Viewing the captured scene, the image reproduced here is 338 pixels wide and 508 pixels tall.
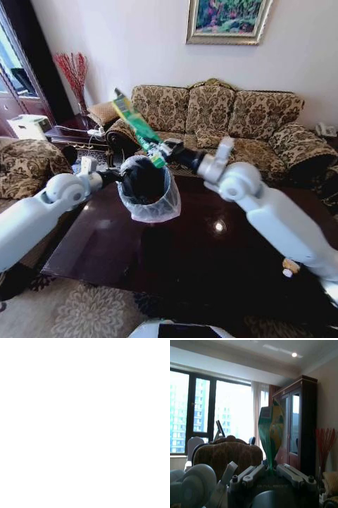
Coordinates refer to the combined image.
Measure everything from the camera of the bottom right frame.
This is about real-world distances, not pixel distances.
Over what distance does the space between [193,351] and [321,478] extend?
10.426 feet

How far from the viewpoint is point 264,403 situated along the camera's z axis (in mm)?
3811

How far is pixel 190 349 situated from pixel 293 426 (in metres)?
2.553

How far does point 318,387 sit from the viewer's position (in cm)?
244.0

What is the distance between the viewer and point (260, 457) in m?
1.791

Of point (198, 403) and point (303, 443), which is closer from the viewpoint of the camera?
point (303, 443)

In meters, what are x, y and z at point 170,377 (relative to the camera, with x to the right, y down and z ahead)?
(-2.354, -0.981, 3.391)

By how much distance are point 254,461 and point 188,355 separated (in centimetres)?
227.4

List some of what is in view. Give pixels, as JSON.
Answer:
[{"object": "wrapper", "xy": [271, 433]}]

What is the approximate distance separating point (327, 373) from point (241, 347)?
1.891m

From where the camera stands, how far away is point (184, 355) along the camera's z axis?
2618mm

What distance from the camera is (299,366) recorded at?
297.9 cm

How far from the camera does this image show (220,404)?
371.5 cm

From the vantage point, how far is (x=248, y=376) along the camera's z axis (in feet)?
10.987

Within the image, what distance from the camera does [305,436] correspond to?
92.01 inches

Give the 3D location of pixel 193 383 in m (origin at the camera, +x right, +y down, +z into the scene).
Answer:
(-1.811, -0.902, 3.548)

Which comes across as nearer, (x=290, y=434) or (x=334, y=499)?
(x=334, y=499)

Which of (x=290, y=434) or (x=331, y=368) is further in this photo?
(x=290, y=434)
